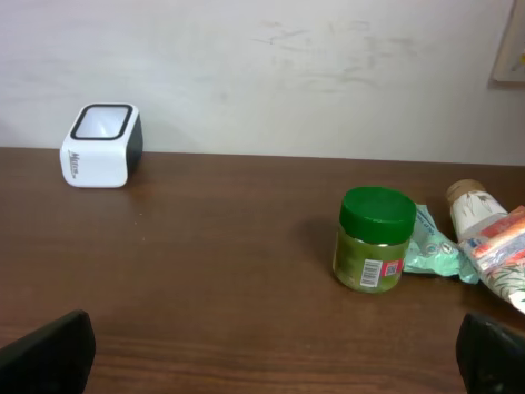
### Would moving the gripper 10in in its pointing direction leave it still before the green-lidded jar at pixel (377, 215)? Return a boolean.
False

### How far must I translate sideways so my jaws align with the green-lidded jar at pixel (377, 215)? Report lengths in inches.
Estimate: 3.5in to the right.

